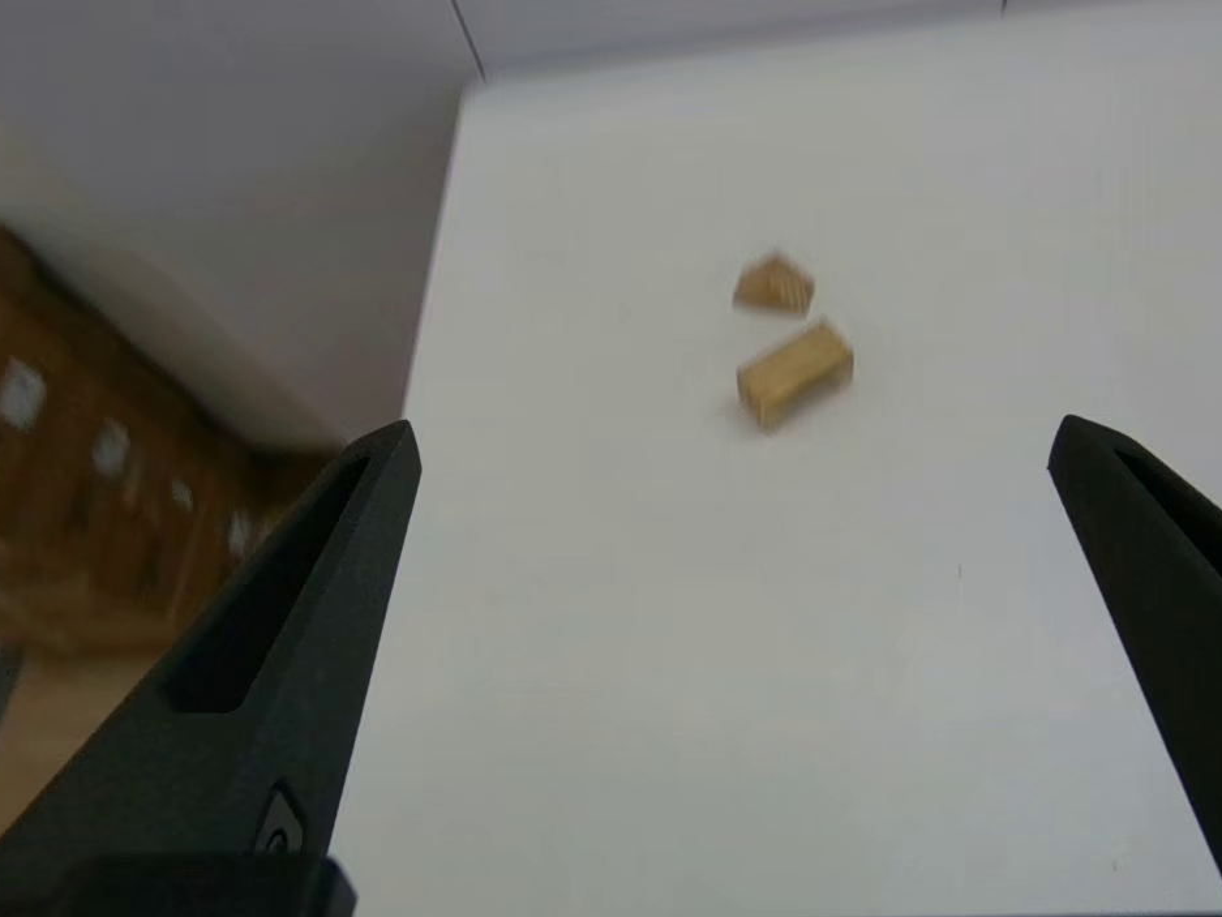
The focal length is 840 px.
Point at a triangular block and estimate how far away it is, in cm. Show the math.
Location: (776, 283)
Endpoints: (740, 277), (812, 289)
Size in the image = sqrt((812 - 740)^2 + (289 - 277)^2) = 73 px
Physical size: about 4.5 cm
Distance from the camera = focal length * physical size / size in the image = 840 * 4.5 / 73 = 51.8 cm
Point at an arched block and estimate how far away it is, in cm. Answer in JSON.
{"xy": [794, 373], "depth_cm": 45.8}
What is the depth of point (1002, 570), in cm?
42.3
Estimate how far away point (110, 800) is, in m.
0.07
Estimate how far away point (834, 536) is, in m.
0.45
